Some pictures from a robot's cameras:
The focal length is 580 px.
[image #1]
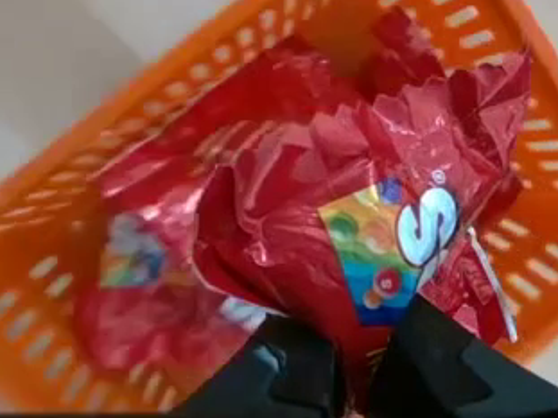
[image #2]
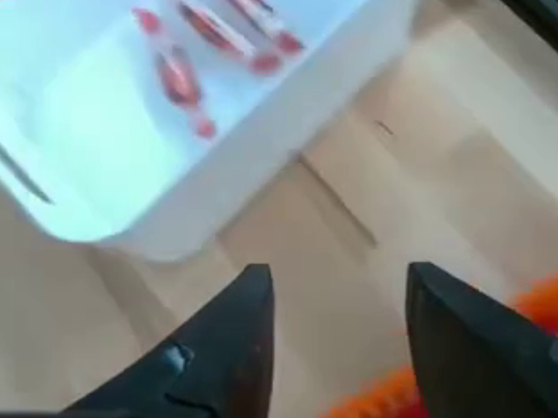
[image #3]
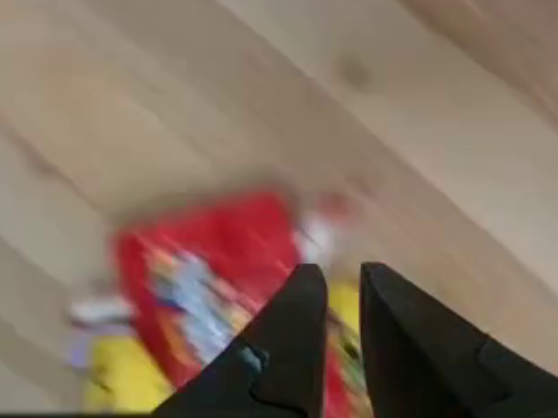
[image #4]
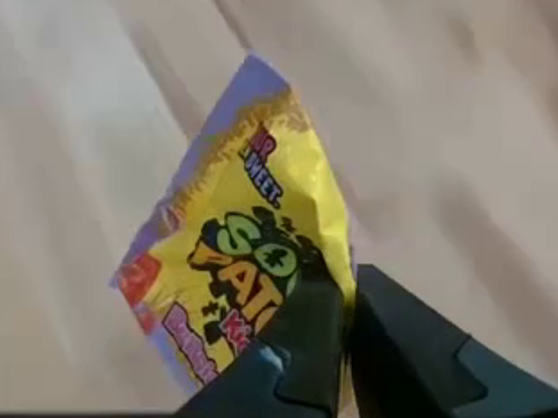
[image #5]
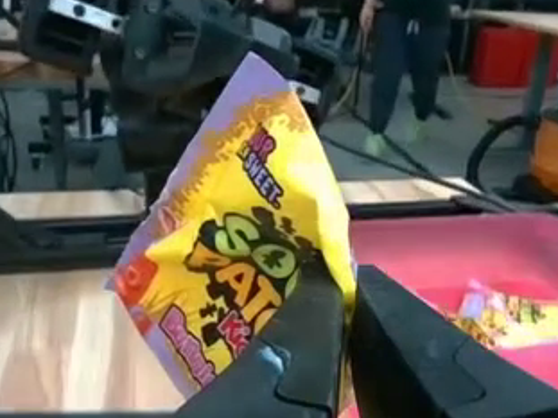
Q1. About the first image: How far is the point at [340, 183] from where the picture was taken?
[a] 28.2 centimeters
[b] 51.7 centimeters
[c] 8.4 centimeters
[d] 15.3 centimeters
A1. c

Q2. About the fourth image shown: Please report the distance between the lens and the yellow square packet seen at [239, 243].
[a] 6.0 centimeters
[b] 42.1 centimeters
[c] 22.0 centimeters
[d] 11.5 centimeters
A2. d

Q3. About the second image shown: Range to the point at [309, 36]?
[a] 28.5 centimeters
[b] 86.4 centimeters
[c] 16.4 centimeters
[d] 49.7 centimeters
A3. a

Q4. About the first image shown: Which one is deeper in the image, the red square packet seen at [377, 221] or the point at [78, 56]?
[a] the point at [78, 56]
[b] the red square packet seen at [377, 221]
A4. a

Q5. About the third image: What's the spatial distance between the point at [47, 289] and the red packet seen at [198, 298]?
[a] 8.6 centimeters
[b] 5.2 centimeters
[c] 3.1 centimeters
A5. a

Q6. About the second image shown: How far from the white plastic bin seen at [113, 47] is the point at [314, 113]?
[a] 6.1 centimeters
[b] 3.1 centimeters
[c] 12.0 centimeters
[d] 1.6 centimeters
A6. c

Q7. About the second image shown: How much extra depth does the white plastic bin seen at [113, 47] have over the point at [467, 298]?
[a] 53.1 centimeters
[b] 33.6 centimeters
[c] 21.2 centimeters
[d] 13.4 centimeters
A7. c

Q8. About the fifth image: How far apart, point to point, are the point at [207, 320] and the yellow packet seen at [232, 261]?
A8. 1.4 centimeters

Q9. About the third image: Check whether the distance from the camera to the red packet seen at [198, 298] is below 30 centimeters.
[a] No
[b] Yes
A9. b

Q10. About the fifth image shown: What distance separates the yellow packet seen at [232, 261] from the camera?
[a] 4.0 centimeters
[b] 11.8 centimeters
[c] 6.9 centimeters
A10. b

